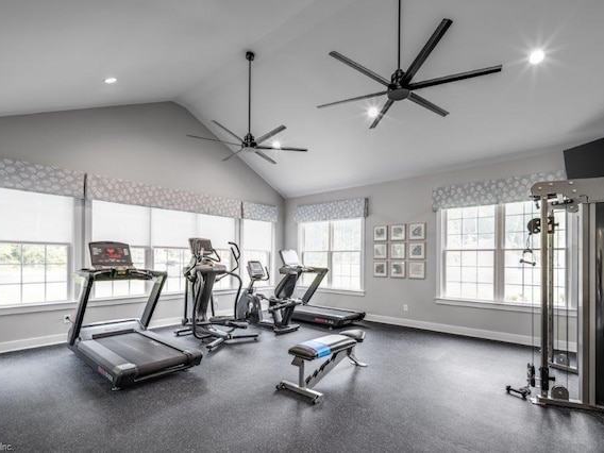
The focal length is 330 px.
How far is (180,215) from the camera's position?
6888mm

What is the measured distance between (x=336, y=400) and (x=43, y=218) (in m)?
5.10

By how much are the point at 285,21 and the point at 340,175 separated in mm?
3692

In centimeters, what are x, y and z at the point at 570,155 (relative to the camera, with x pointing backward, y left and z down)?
(-492, -410, -108)

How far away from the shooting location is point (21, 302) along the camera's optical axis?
16.6 ft

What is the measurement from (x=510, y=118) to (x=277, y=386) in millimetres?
4839

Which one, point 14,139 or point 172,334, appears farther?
point 172,334

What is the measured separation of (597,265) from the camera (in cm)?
302

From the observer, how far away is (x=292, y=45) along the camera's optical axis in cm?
478

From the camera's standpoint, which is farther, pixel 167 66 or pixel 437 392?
pixel 167 66

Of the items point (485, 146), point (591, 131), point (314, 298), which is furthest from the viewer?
point (314, 298)

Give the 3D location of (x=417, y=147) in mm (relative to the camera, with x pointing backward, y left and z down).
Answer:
(-5944, -2094, -1433)

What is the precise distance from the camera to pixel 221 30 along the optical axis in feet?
14.0

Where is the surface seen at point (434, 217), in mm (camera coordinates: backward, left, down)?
(-6352, -2571, -174)

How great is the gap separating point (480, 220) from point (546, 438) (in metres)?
3.97

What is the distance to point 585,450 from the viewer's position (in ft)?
8.01

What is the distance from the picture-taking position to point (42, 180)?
5129 millimetres

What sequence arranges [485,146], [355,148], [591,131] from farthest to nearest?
[355,148], [485,146], [591,131]

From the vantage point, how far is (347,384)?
3.69 m

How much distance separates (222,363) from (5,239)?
3.61m

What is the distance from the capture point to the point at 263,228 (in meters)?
8.57

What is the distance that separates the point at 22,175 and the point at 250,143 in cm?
329

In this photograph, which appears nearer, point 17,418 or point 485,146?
point 17,418
